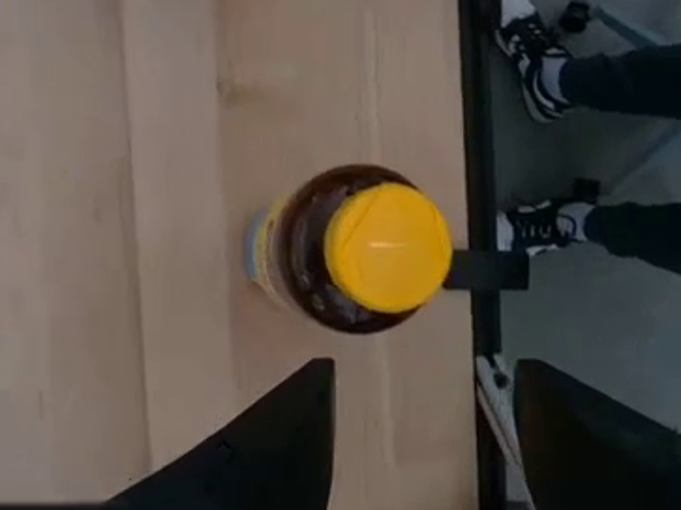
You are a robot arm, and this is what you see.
[request] Estimate the yellow cap near <391, 250>'s real width, not how big it looks in the image. No need to be exact. Tell me briefly.
[reply] My estimate is 5 centimeters.
